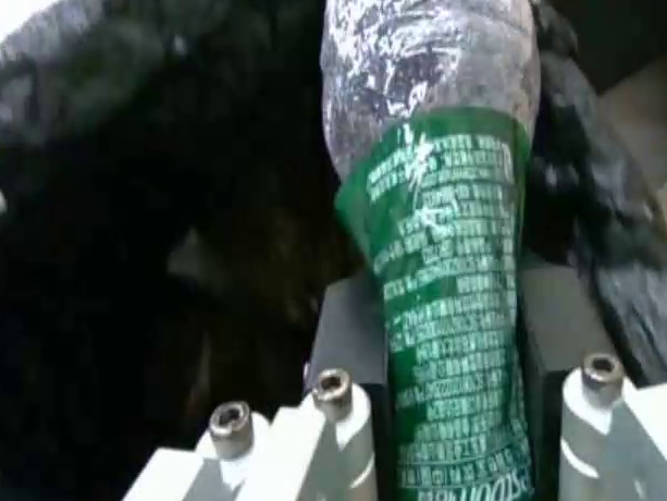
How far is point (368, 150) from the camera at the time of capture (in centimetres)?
10.4

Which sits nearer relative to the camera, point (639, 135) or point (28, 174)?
point (28, 174)

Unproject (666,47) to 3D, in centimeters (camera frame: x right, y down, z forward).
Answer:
(51.2, -23.4, 75.3)

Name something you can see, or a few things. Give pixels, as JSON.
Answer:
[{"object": "small clear bottle", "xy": [439, 261]}]

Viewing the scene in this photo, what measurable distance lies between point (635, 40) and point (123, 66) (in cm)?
76.2

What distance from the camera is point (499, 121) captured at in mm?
97

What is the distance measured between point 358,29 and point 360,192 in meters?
0.024

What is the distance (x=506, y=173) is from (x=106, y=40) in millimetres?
164

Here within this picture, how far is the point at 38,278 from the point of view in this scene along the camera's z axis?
23.3cm

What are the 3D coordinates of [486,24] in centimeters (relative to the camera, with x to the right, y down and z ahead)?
(2.9, -3.2, 9.7)

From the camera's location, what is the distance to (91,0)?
0.205 metres

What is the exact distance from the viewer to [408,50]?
0.099 meters

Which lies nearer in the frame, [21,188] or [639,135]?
[21,188]

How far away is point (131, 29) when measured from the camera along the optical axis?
0.670 ft

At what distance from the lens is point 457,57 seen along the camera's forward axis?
0.097 meters

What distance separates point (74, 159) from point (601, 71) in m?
0.722

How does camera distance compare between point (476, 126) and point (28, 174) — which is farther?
point (28, 174)

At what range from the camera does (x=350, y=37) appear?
105 mm
